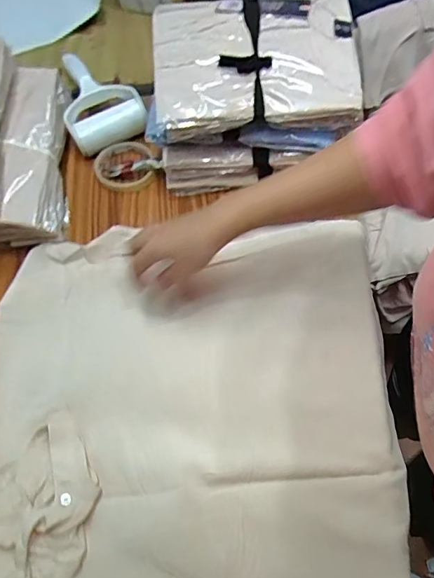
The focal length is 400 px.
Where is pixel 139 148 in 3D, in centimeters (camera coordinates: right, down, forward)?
(-10.7, -18.9, 71.4)

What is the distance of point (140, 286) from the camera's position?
54.5 cm

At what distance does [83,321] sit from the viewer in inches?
22.73

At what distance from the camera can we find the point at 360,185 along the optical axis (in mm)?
419

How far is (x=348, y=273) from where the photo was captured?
0.55 m

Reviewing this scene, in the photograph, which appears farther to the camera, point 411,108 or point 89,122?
point 89,122

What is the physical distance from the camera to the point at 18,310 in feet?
1.92

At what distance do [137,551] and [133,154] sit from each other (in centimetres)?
56.9

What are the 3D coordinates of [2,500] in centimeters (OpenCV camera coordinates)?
(-24.6, 24.8, 44.8)

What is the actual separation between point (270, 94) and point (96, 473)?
0.51 m

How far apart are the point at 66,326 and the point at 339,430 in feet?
1.26

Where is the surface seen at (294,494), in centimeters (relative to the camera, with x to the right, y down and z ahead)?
(8.9, 24.3, 41.7)

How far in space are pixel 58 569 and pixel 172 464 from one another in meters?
0.16

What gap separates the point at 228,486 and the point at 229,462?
0.095 feet

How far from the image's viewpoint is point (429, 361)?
0.930ft

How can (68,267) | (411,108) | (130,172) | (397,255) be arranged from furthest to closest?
1. (397,255)
2. (130,172)
3. (68,267)
4. (411,108)

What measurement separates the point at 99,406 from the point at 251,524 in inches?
9.41

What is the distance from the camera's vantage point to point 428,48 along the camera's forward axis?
980mm

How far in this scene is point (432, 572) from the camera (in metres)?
0.96

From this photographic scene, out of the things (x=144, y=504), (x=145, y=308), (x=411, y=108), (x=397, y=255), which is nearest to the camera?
(x=411, y=108)

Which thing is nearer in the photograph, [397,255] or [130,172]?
[130,172]

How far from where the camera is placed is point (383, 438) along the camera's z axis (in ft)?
1.44

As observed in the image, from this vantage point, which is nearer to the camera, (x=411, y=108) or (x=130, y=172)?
(x=411, y=108)
